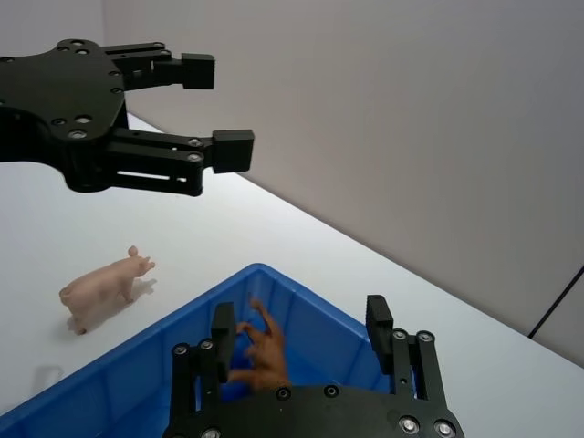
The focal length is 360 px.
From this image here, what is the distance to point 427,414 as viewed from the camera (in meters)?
0.104

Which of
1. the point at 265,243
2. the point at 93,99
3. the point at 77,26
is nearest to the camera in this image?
the point at 93,99

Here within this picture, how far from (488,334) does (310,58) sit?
435 mm

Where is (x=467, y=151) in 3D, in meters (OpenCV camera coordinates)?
(0.211, -0.081, 0.424)

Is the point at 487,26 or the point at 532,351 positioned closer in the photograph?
the point at 487,26

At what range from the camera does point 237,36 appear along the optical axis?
1.908ft

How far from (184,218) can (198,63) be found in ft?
1.133

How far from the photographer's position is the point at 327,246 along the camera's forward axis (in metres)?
0.530

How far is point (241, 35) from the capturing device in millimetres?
576

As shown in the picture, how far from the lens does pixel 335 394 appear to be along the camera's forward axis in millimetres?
113

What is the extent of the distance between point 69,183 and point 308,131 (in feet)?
1.474

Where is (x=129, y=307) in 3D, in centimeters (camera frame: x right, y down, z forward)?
(-16.8, 9.2, 37.3)

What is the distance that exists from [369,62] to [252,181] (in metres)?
0.295

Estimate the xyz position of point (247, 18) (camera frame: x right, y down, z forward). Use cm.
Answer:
(-6.6, -31.4, 55.9)

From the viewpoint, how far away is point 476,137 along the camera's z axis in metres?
0.413

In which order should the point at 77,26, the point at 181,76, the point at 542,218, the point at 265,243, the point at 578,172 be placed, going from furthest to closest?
the point at 77,26, the point at 265,243, the point at 542,218, the point at 578,172, the point at 181,76

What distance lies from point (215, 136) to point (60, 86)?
67 millimetres

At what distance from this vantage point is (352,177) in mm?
535

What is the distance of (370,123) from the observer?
0.490m

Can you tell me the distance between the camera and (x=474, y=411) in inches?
13.36

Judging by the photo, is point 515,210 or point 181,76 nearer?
point 181,76

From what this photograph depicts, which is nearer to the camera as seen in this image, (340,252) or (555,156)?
(555,156)

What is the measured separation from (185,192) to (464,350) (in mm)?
383
